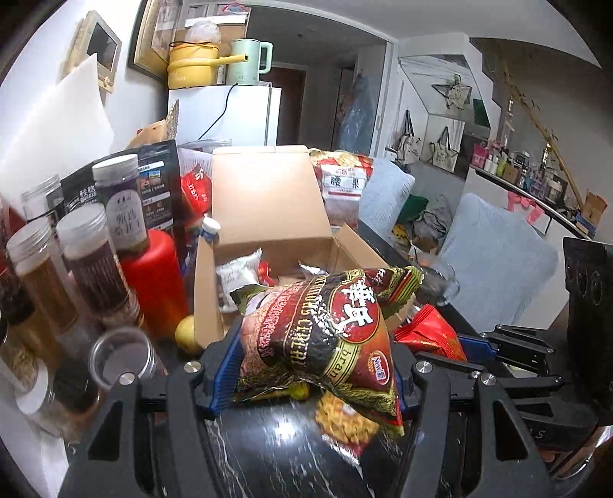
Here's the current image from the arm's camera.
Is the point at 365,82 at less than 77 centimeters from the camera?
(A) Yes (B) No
(B)
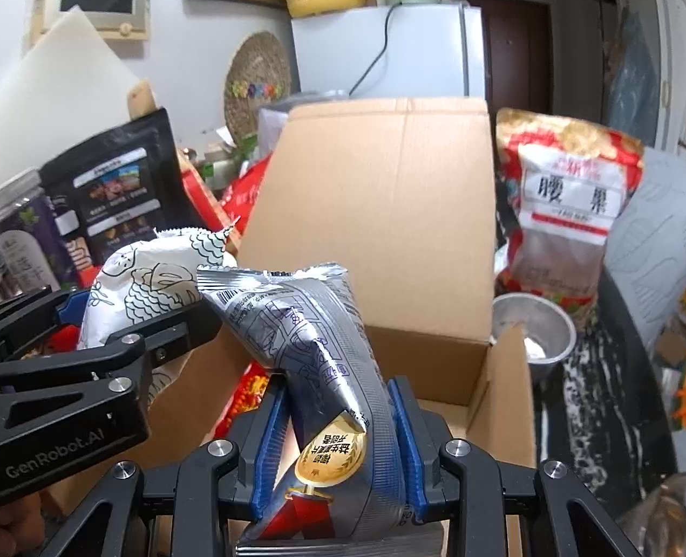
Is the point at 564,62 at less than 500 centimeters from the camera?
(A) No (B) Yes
(B)
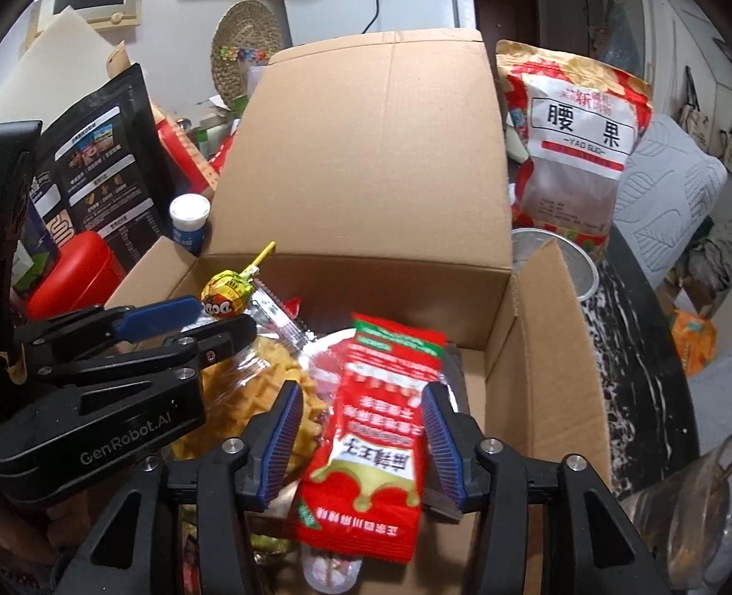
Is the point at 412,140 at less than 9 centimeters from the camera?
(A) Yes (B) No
(B)
